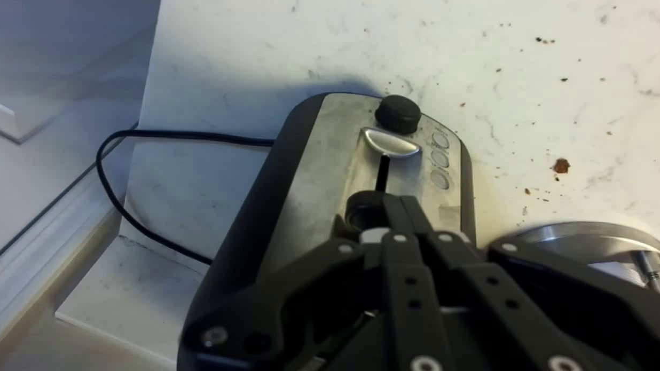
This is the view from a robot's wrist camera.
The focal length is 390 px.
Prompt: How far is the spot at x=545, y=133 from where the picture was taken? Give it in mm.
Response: 282 mm.

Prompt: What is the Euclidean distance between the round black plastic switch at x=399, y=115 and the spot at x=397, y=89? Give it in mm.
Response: 49 mm.

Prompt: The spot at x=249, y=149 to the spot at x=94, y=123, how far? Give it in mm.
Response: 381 mm.

